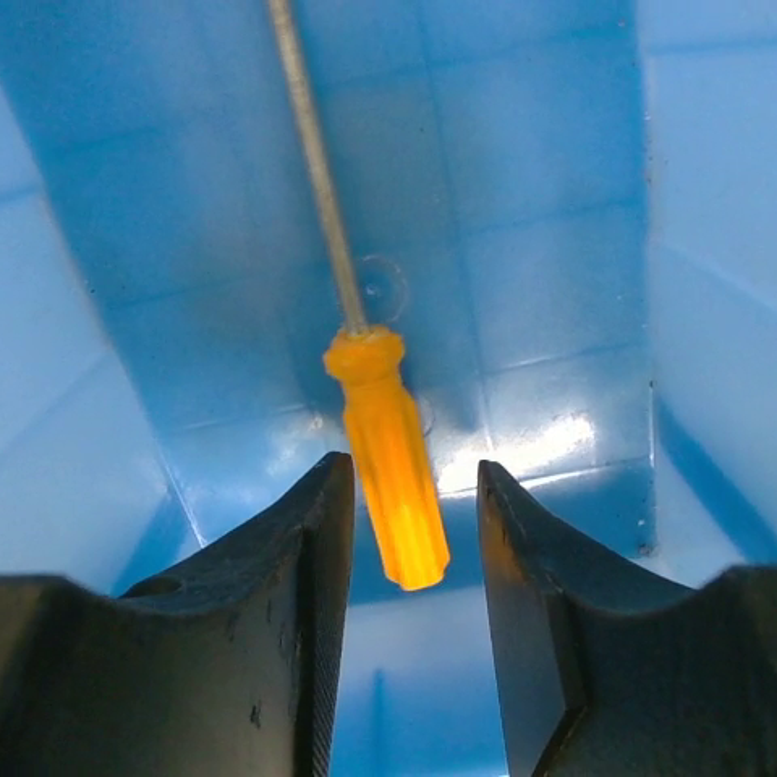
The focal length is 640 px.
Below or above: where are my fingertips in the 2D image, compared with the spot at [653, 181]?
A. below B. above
A
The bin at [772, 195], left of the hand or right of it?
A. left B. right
B
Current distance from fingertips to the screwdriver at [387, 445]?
10 mm
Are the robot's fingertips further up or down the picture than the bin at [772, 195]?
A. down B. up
A
